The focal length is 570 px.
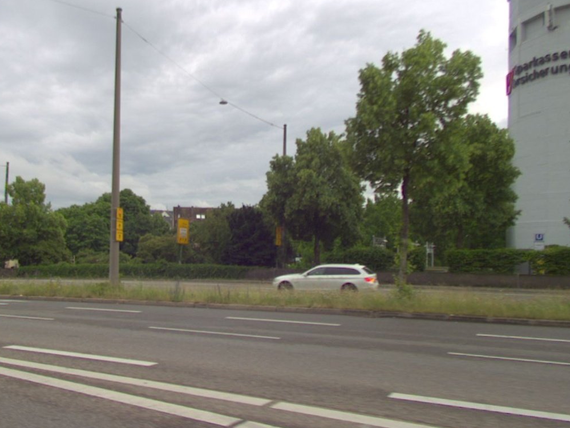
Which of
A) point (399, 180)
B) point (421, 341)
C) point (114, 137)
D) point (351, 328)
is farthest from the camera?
point (114, 137)

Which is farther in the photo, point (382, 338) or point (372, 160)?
point (372, 160)

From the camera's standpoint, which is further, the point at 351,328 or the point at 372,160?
the point at 372,160

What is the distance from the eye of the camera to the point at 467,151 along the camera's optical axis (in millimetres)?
18438

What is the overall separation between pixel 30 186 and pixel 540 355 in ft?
171

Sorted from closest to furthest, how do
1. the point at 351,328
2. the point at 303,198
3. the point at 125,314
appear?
the point at 351,328 → the point at 125,314 → the point at 303,198

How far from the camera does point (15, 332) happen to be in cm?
1064

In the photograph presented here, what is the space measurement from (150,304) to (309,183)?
20.9m

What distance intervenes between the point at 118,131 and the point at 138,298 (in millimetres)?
7154

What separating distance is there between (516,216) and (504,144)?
5.40m

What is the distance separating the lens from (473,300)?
17109 millimetres

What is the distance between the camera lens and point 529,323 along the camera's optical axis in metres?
15.9

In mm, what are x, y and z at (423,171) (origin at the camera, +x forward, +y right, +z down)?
(18462, 4112, -1249)

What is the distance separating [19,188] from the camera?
51197 mm

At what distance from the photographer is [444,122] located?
19722 mm

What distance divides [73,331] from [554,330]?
10699 millimetres

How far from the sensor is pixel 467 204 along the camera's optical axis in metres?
38.9

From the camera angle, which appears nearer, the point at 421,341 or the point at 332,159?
the point at 421,341

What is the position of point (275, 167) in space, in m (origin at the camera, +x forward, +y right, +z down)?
(42.48, -0.84, -3.31)

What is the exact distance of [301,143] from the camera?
44.2 m

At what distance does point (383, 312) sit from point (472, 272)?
74.4 feet

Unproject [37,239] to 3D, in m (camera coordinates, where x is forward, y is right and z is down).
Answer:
(50.66, -23.23, 2.24)

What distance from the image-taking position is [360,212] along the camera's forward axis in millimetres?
43972
